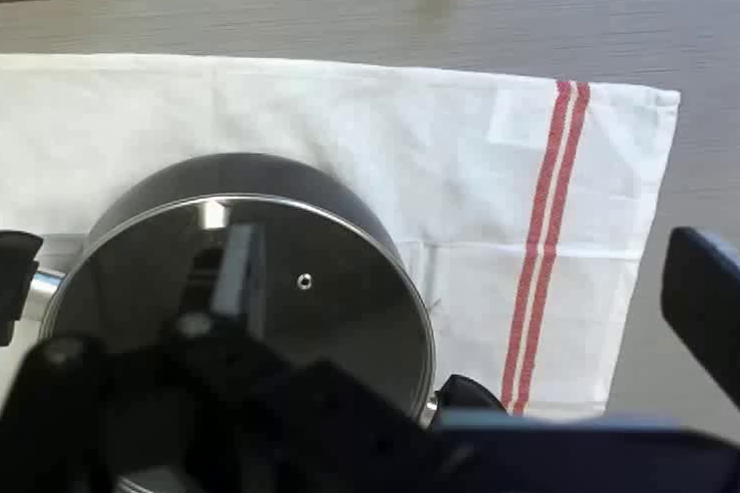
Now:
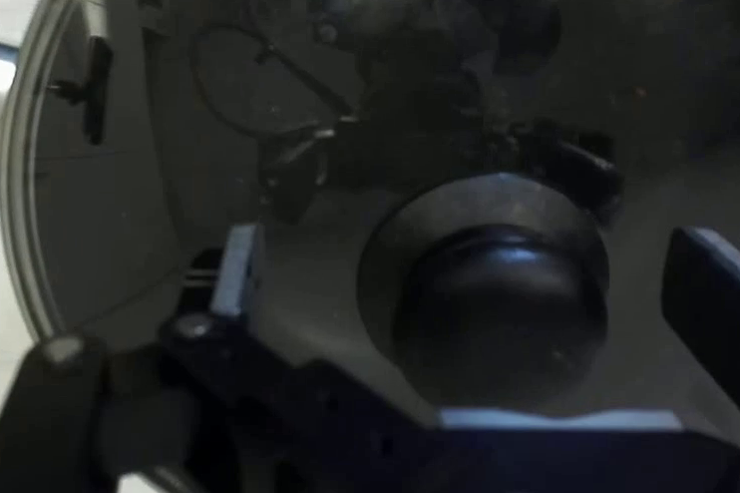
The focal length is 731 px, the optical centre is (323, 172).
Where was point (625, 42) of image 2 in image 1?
[307, 308]
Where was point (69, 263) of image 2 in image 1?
hidden
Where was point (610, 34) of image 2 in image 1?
[301, 304]
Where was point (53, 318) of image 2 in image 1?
hidden
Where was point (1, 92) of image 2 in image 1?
[50, 293]
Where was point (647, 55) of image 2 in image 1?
[315, 313]
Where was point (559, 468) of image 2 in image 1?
on the gripper
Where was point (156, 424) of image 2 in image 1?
on the gripper
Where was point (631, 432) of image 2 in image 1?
on the gripper
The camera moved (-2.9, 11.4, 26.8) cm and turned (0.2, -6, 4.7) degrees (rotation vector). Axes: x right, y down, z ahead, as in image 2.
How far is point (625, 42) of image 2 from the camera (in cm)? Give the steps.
Same point in image 1: (307, 308)
Lens distortion: small
Corrected for the turn = (307, 308) rotated by (-0.2, 6, -4.7) degrees = (395, 309)
Shift in y = 309 - 42 = 267 px
Pixels from centre = 309 - 172 = 137 px
Depth = (focal length * move down - pixels from centre * move ahead) / shift = (731 * 11.4 - 137 * 26.8) / 267 = (8333.4 - 3671.6) / 267 = 4661.8 / 267 = 17.5 cm
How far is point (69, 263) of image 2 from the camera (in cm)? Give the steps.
Same point in image 1: hidden, so can't triangulate
Estimated depth ~ 20.7 cm
